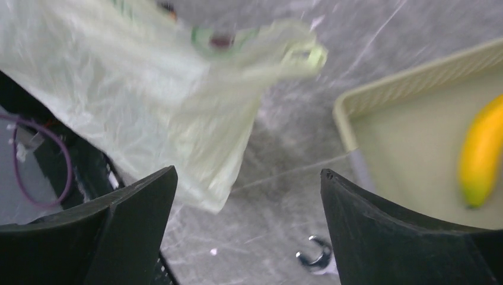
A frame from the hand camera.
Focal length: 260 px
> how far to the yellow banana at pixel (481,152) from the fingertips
About 0.297 metres.
